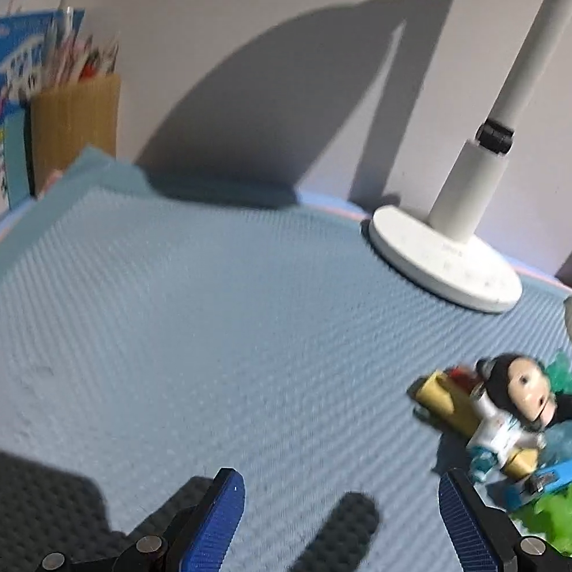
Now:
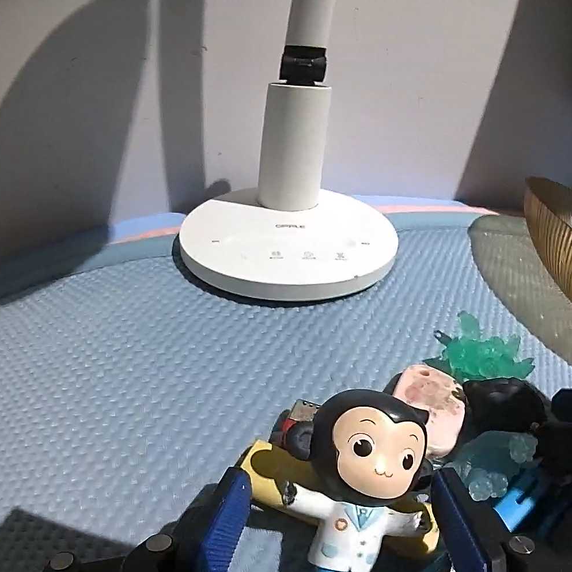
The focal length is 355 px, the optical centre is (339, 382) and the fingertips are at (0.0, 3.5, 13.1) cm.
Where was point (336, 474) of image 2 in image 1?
[504, 392]
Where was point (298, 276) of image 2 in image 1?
[460, 286]
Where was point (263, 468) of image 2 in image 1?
[440, 388]
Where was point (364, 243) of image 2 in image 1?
[501, 282]
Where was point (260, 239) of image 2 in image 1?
[434, 249]
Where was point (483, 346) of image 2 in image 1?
[569, 375]
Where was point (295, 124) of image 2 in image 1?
[479, 178]
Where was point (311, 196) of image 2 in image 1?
[467, 235]
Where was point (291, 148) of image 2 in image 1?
[469, 195]
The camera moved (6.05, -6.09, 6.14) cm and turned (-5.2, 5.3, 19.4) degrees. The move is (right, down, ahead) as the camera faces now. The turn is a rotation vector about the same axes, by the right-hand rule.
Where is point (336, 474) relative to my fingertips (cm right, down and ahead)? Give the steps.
Same point in image 1: (504, 392)
Lens distortion: noticeable, but triangulation still works here
With the camera's turn undone = (504, 392) rotated by (5.2, -5.3, -19.4) degrees = (456, 312)
Shift in y = 312 - 474 = -162 px
Pixels from centre = 312 - 382 = -70 px
Depth = (focal length · move down - pixels from centre · move ahead) / shift = (355 · (-6.09) - (-70) · 6.14) / (-162) = (-2161.95 - (-429.8)) / (-162) = -1732.15 / (-162) = 10.7 cm
Right of the camera = (x - centre x) · depth / focal length = (336 - 339) · 10.7 / 355 = -0.1 cm
Down from the camera = (y - centre y) · depth / focal length = (474 - 382) · 10.7 / 355 = 2.8 cm
Offset = (right, down, depth) - fingertips = (-0.1, 2.8, 10.7) - (0.0, 3.5, 13.1) = (-0.1, -0.7, -2.4) cm
Between the fingers? maybe
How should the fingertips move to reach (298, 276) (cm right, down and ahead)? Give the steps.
Same point in image 1: (460, 286)
Lens distortion: too large to triangulate
Depth by eye ≈ 19.2 cm
Right of the camera ≈ -2.3 cm
Down from the camera ≈ -6.0 cm
Offset = (right, down, depth) - fingertips = (-2.3, -6.0, 19.2) - (0.0, 3.5, 13.1) = (-2.3, -9.5, 6.1) cm
Between the fingers? no
